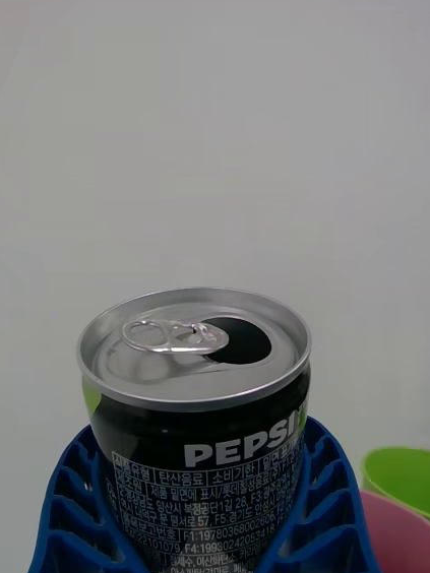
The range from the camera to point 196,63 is 38.1 centimeters.
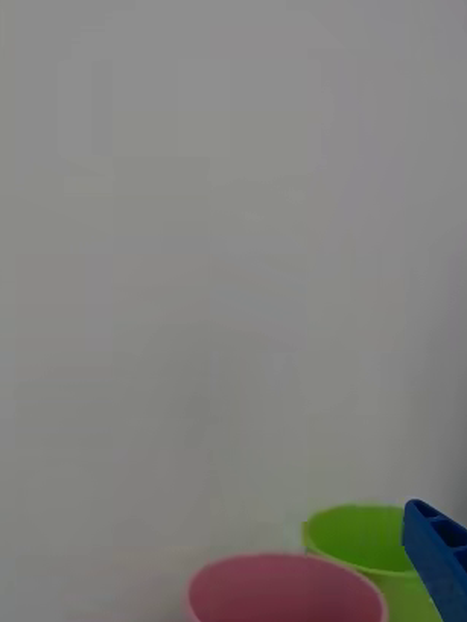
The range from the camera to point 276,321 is 68.1 centimeters.
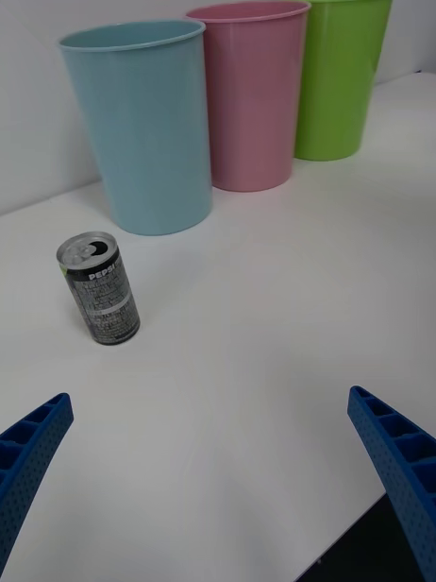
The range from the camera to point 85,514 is 25.3 centimeters.
